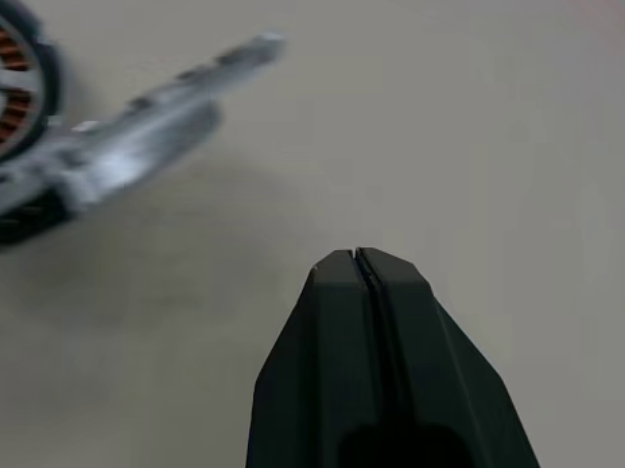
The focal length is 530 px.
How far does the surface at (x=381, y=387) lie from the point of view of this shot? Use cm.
6.6 cm
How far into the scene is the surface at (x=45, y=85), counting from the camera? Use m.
0.164 m
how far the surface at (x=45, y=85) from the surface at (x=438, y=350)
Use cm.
15.3 cm
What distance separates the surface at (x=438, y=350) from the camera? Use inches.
2.6 in
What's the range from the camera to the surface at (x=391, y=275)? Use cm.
8.1 cm
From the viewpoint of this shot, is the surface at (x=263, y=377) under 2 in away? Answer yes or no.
no
